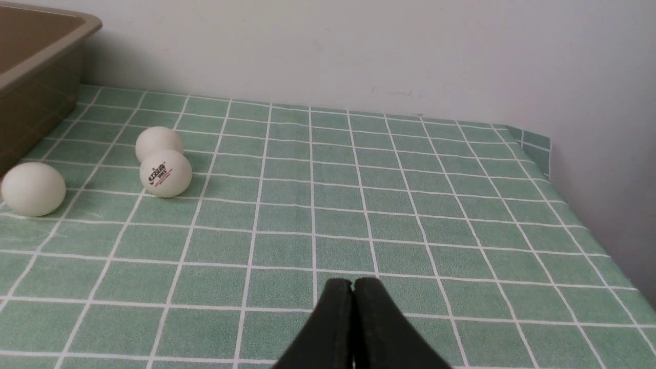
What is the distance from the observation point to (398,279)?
1.125ft

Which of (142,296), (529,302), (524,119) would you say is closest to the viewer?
(142,296)

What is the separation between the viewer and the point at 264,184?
42.1cm

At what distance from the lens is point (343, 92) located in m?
0.566

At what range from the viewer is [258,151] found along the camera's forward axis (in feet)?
1.539

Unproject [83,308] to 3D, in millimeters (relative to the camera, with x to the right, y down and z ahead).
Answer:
(-156, 71, 286)

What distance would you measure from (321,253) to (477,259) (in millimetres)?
127

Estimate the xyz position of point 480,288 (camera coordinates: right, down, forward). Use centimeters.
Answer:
(10.6, 7.2, 34.8)

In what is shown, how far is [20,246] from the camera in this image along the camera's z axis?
31.9cm

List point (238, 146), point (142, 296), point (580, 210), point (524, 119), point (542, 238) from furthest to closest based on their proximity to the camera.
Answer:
1. point (580, 210)
2. point (524, 119)
3. point (238, 146)
4. point (542, 238)
5. point (142, 296)

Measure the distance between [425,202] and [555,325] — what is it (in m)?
0.152

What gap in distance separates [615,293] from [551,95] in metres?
0.298

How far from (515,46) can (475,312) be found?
35.0 cm

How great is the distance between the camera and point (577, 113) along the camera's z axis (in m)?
0.597

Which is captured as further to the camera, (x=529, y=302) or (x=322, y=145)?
(x=322, y=145)

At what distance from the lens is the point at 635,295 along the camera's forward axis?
0.365 metres

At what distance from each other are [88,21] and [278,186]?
241mm

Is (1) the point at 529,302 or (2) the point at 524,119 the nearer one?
(1) the point at 529,302

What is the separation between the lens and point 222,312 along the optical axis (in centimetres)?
29.7

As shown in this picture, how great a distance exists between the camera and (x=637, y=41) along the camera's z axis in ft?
1.785

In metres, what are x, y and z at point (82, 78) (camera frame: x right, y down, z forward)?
(-0.295, -0.132, 0.539)

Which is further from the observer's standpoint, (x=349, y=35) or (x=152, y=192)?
(x=349, y=35)

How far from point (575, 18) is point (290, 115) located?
13.40 inches
